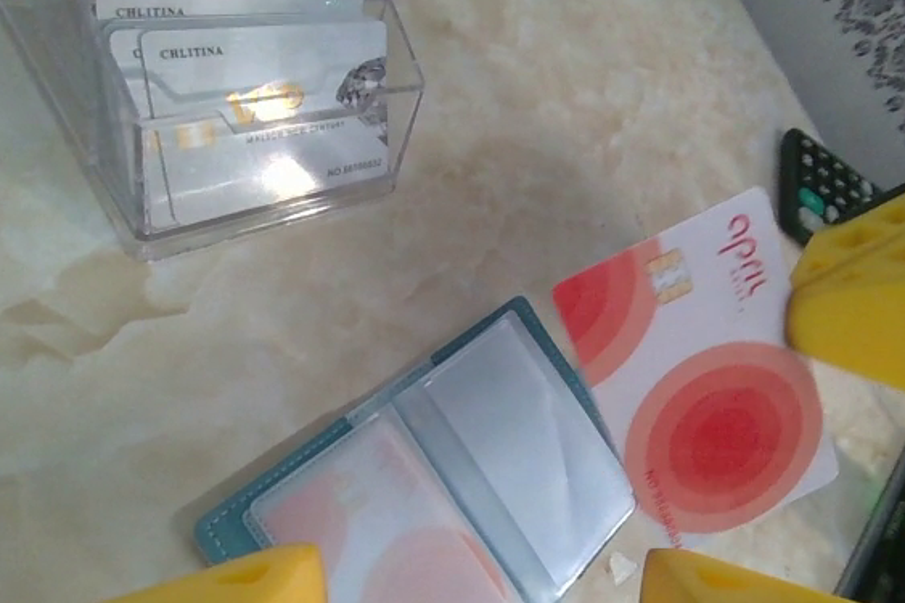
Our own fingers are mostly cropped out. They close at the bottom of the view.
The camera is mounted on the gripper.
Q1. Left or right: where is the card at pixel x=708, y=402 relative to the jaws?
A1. Right, judging by the image.

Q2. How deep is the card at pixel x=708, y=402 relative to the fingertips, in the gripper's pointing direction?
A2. Approx. 7cm.

